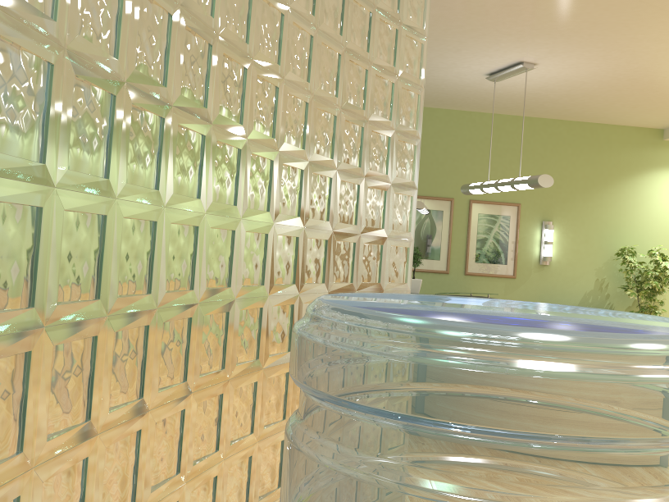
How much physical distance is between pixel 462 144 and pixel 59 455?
883 centimetres

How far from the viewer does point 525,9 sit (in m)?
5.54

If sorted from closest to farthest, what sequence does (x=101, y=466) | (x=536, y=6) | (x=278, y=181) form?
1. (x=101, y=466)
2. (x=278, y=181)
3. (x=536, y=6)

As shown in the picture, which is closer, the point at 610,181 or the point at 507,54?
the point at 507,54

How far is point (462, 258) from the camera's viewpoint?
9.54m

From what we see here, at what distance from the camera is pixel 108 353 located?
1265mm

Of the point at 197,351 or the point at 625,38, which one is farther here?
the point at 625,38

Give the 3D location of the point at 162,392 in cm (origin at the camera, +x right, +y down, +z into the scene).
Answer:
(-35, 29, 149)

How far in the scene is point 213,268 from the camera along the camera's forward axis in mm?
1704

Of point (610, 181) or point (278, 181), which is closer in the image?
point (278, 181)

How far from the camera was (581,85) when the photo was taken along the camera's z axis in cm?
773

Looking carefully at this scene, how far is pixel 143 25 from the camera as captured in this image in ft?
4.31

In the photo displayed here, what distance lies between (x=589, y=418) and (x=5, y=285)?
0.81 m

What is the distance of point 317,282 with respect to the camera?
230 centimetres

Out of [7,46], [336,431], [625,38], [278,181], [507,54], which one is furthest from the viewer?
[507,54]

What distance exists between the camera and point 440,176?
9512 mm

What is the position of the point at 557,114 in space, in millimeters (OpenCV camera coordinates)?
(2902, -1773, 9304)

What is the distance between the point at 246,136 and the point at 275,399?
767 mm

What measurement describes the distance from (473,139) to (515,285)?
2017 mm

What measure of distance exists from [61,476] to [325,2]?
159cm

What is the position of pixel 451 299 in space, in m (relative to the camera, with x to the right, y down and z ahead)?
(0.09, 0.04, 0.58)

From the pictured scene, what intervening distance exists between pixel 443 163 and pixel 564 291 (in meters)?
2.37

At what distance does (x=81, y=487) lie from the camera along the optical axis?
1219 millimetres
